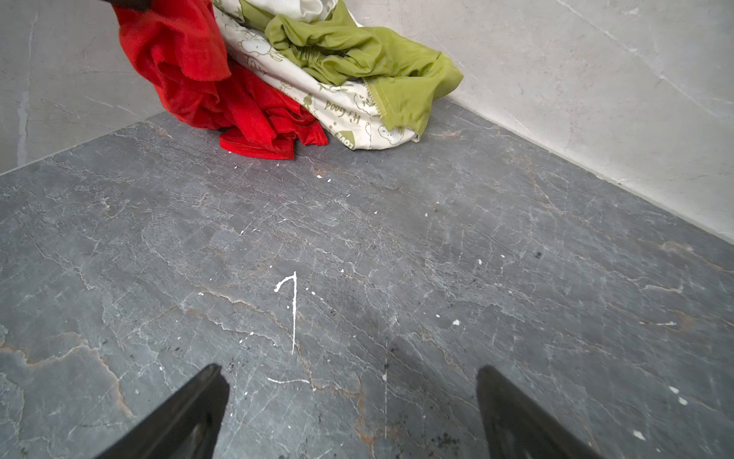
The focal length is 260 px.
Q1. Considering only vertical motion in the image, which direction moves the gripper toward the olive-green cloth @ column 409, row 74?
A1. up

Q2. left or right: which way does the red cloth @ column 212, row 93 go to reach the olive-green cloth @ column 409, row 74?
A2. right

